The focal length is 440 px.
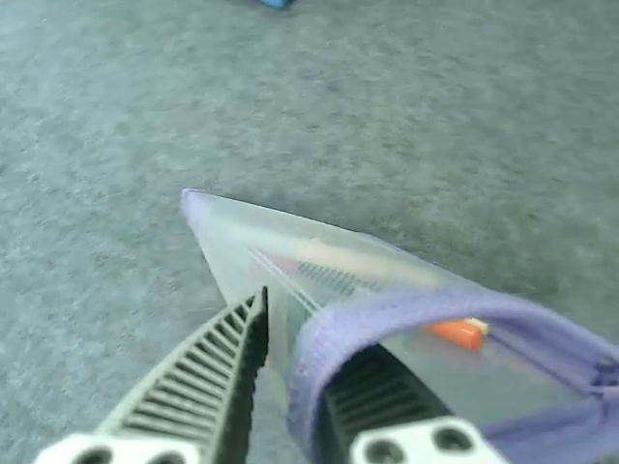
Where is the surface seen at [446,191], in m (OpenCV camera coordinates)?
(0.098, -0.029, 0.309)

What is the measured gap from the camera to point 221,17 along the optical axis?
33.3 cm

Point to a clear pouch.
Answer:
(318, 280)

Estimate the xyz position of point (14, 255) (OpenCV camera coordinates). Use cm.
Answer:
(-19.6, 1.5, 29.3)

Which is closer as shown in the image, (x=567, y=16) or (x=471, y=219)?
(x=471, y=219)

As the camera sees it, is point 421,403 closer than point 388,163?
Yes

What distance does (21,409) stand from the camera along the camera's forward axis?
0.273 metres

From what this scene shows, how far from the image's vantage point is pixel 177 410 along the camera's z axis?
86 mm

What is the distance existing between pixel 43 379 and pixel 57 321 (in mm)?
37

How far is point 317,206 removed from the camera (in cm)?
30.4

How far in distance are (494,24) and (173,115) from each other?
0.831 feet

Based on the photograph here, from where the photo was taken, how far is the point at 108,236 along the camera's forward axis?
297mm

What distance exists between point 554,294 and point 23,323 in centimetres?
35.2

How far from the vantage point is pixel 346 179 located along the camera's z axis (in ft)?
1.013

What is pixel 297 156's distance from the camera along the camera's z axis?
0.312 metres

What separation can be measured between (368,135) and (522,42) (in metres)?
0.143

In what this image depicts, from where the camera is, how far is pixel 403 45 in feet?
1.087
